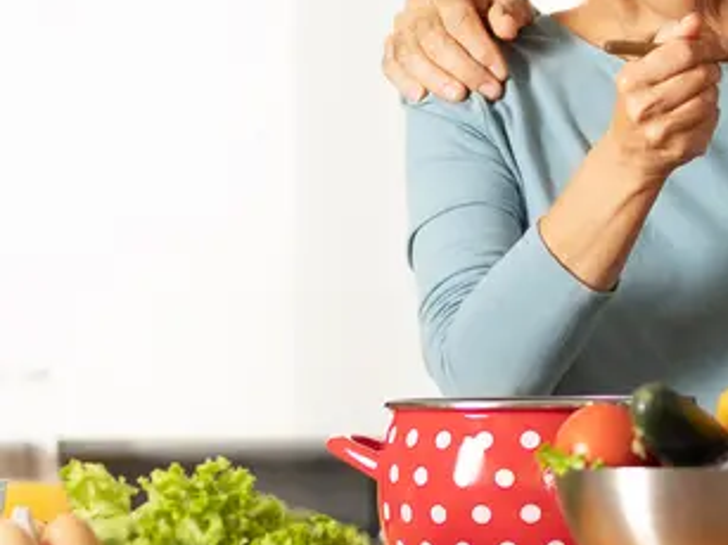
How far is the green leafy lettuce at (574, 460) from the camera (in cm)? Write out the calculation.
Edge pixels: (536, 449), (606, 465)
Physical size ≈ 4.0 cm
Size in pixels = √((606 − 536)² + (465 − 449)²) = 72 px
Focal length ≈ 4720 px
Distance from the camera = focal length × physical size / size in pixels = 4720 × 4.0 / 72 = 262.2 cm
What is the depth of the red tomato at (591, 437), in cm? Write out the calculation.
Edge pixels: (551, 444), (637, 444)
Physical size ≈ 4.7 cm
Size in pixels = 637 − 551 = 86 px
Distance from the camera = focal length × physical size / size in pixels = 4720 × 4.7 / 86 = 258.0 cm
